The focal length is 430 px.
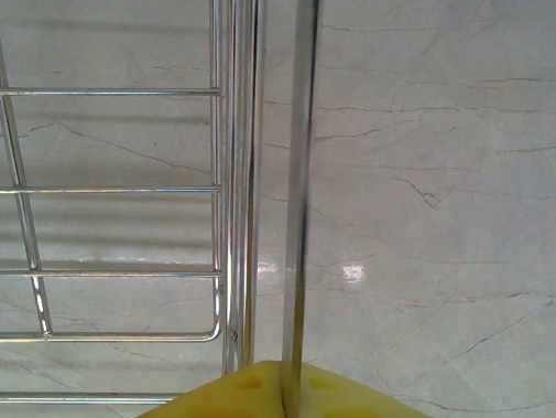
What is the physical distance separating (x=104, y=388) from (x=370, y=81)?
0.178 meters

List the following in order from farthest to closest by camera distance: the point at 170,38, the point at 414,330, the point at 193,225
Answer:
the point at 414,330
the point at 193,225
the point at 170,38

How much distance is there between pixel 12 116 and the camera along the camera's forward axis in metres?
0.154

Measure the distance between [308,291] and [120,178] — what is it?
0.089m

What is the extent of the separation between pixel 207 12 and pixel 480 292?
158mm

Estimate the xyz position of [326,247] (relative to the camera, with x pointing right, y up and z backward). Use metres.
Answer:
(0.020, -0.016, -0.177)

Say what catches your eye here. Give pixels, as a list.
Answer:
- rim wire [249, 175]

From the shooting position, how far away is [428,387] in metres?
0.206

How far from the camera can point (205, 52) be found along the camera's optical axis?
149 millimetres

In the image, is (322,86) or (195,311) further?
(195,311)

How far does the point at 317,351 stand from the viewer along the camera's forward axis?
195 mm

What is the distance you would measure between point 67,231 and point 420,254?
0.470 feet

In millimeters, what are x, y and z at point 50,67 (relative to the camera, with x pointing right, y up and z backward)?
(-78, 48, -149)

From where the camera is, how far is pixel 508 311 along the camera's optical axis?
0.632 ft

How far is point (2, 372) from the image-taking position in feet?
0.629

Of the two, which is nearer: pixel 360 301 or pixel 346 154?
pixel 346 154

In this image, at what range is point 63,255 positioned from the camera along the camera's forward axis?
0.569 feet

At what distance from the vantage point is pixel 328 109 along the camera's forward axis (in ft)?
0.518
